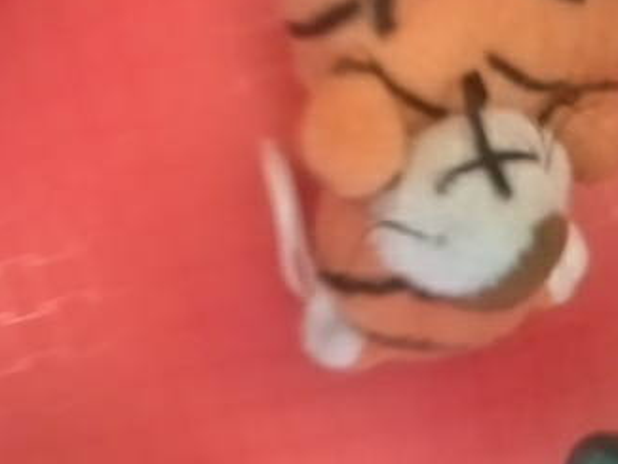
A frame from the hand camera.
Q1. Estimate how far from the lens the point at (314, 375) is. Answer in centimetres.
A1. Approx. 9.8 centimetres

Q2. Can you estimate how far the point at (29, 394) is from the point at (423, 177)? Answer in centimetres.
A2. Approx. 7.7 centimetres

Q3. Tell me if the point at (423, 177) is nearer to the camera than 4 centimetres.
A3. Nope

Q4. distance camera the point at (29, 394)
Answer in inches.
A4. Approx. 4.0 inches

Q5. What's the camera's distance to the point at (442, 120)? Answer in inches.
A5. Approx. 2.5 inches

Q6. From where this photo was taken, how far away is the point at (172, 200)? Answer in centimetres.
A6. Approx. 9.8 centimetres

